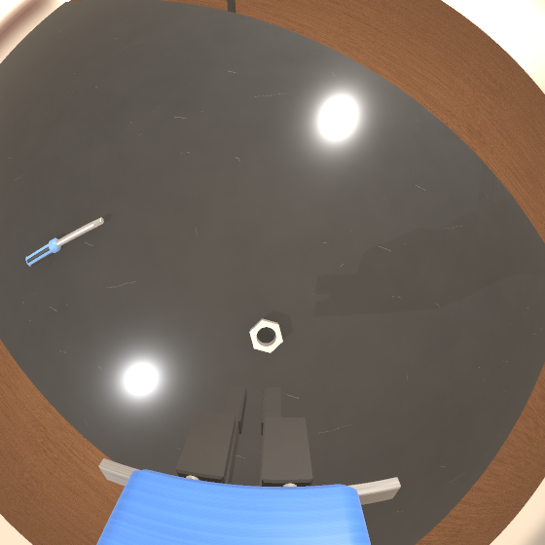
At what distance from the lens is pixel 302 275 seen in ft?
0.764

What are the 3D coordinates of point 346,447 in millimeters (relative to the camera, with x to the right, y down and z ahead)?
(80, 187, 224)

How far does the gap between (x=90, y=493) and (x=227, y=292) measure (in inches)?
82.10

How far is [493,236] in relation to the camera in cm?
24.9

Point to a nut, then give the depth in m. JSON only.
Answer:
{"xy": [266, 345], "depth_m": 0.215}

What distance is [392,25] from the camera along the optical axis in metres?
1.327

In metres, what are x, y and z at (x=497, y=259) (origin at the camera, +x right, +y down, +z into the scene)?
(0.296, -0.017, 0.248)

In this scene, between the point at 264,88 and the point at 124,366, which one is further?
the point at 264,88

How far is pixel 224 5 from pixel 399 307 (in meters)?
2.483

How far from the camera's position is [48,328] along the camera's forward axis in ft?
0.703

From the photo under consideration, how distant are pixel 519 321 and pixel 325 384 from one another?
30.7 centimetres

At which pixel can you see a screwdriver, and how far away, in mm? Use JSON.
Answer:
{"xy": [57, 244], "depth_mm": 211}

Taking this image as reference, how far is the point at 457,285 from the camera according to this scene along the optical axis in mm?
241

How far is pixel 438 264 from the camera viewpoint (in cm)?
24.1

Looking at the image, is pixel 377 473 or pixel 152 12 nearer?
pixel 377 473

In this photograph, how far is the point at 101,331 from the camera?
0.219 metres

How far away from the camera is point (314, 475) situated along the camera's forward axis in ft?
0.721

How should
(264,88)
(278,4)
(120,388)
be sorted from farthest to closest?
1. (278,4)
2. (264,88)
3. (120,388)

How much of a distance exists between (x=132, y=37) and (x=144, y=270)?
0.386 metres
